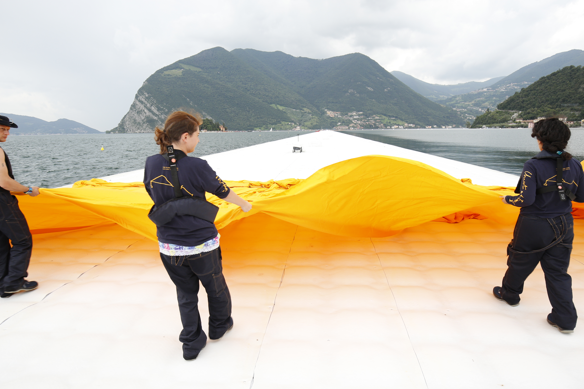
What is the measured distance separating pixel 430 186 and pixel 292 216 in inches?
50.5

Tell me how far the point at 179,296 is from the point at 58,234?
2.93 meters

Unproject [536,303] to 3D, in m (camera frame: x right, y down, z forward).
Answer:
(1.74, 0.78, 2.12)

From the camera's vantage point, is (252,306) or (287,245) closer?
(252,306)

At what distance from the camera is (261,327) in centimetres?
191

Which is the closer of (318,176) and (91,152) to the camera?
(318,176)

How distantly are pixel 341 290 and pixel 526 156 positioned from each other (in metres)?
24.0

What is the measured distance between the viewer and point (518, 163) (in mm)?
15633

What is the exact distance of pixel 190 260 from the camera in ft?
5.07

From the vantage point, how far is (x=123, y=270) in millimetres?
2680

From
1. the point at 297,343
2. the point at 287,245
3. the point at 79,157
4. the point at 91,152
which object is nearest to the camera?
the point at 297,343

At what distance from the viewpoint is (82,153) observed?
36.5 m

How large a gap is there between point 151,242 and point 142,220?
28.0 inches

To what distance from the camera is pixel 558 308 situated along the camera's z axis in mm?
1809

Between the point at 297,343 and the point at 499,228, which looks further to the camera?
the point at 499,228

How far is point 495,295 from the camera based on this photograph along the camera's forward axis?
2165mm

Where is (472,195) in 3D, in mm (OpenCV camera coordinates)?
(1671, 12, 2733)

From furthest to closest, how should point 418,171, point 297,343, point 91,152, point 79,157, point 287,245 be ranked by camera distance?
point 91,152 → point 79,157 → point 287,245 → point 418,171 → point 297,343

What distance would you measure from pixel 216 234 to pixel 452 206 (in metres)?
2.39

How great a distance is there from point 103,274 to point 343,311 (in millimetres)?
2125

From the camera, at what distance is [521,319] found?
1951 millimetres

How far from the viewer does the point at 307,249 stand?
3.07m

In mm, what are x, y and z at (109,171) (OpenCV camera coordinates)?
(-12743, -1641, 20201)
